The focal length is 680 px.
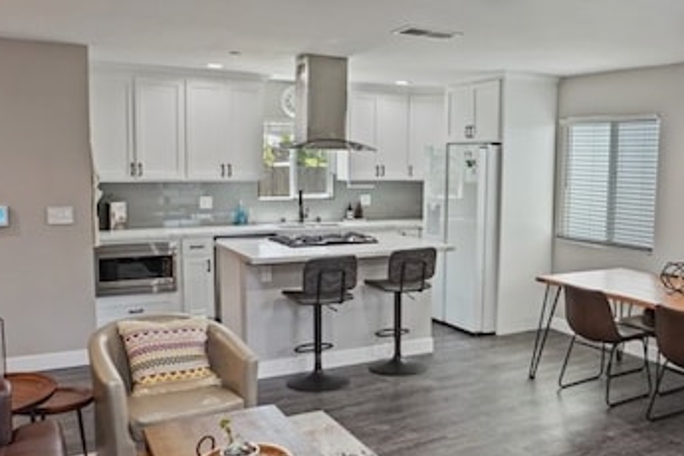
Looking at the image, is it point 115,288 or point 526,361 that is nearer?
point 526,361

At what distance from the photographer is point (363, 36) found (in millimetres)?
4517

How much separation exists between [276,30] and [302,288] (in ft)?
6.03

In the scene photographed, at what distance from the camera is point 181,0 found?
3746mm

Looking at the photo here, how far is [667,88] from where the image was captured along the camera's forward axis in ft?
17.0

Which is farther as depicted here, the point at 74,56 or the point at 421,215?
the point at 421,215

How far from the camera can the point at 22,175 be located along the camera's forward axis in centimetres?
539

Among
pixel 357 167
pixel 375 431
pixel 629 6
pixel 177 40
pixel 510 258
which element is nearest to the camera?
pixel 629 6

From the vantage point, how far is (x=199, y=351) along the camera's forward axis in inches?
154

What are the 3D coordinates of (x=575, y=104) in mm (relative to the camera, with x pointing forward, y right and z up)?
(6150, 2197, 1166)

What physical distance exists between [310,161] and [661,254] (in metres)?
3.88

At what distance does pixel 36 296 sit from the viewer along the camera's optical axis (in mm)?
5536

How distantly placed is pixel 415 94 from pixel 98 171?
3.53 meters

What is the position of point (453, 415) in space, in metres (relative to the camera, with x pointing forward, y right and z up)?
(4.38, 0.73, -1.22)

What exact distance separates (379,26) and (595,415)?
285cm

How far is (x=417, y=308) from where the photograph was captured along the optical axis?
18.8ft

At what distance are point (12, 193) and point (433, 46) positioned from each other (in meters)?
3.23

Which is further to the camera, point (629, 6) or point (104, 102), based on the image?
point (104, 102)

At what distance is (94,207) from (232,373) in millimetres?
2561

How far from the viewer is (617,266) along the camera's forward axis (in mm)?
5781

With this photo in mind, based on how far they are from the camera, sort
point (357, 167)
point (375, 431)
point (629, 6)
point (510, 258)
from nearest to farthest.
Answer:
point (629, 6)
point (375, 431)
point (510, 258)
point (357, 167)

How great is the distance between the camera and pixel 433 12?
3.69 m

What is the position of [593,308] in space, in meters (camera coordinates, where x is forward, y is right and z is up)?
(4.41, 1.70, -0.54)
